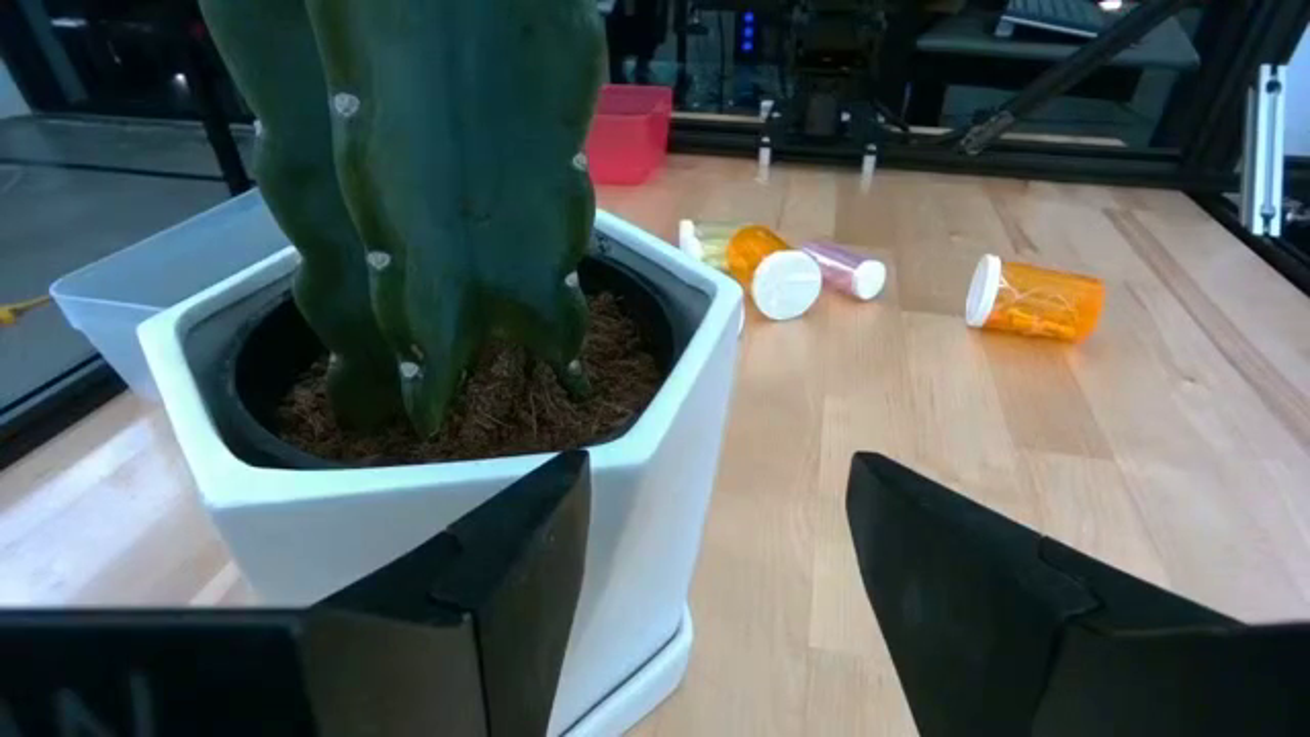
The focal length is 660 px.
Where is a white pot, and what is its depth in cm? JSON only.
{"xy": [316, 525], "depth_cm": 11.0}
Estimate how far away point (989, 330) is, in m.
0.44
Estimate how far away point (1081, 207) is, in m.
0.62
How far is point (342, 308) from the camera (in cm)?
14.3
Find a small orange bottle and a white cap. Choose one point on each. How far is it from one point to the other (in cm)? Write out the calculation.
Small orange bottle: at (1030, 299), depth ~ 40.8 cm
White cap: at (789, 277), depth ~ 42.5 cm
Gap in the image plane ~ 14.8 cm
Depth gap = 42.5 - 40.8 = 1.7 cm
Total distance = sqrt(gap in the image plane**2 + depth gap**2) = sqrt(14.8**2 + 1.7**2) = 14.9 cm
